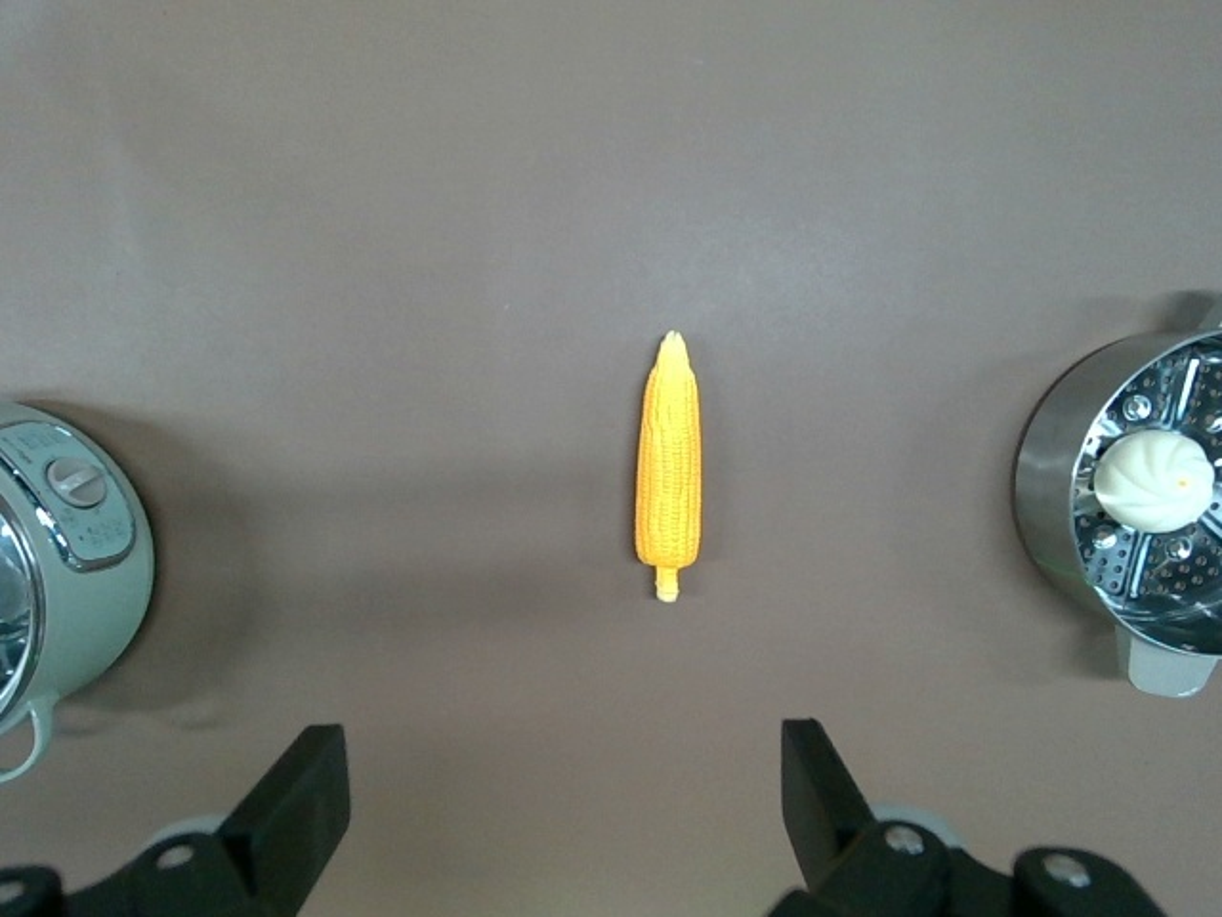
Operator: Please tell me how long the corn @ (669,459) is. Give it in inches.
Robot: 8.3 in.
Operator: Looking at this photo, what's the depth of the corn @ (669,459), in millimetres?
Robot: 559 mm.
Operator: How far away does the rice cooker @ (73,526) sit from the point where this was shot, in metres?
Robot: 0.507 m.
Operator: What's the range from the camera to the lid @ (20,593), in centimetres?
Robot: 48.5 cm.
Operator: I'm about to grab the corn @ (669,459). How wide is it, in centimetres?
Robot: 4.7 cm.
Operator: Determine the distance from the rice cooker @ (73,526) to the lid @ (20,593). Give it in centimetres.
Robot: 5.1 cm.
